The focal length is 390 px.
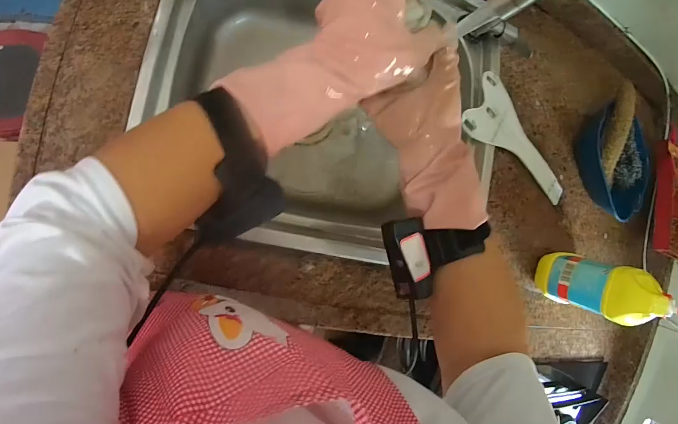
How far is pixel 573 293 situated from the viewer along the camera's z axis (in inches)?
17.61

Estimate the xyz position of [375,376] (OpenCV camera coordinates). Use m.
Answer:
(0.032, 0.125, 0.277)

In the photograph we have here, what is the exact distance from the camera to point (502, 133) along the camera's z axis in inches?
19.43

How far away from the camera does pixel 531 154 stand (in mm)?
512

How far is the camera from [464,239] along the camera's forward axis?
327mm

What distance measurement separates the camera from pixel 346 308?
45.0 cm

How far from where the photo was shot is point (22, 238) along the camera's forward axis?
0.139 metres

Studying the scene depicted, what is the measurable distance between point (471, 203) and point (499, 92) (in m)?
0.254

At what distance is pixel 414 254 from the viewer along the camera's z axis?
320 mm

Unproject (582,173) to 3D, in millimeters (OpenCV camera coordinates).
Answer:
(429, -63, 571)

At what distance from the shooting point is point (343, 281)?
17.58 inches

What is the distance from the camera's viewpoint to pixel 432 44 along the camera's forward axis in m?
0.286

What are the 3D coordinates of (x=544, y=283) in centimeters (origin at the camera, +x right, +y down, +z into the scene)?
(31.5, 10.5, 51.8)

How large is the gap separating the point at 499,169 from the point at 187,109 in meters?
0.430
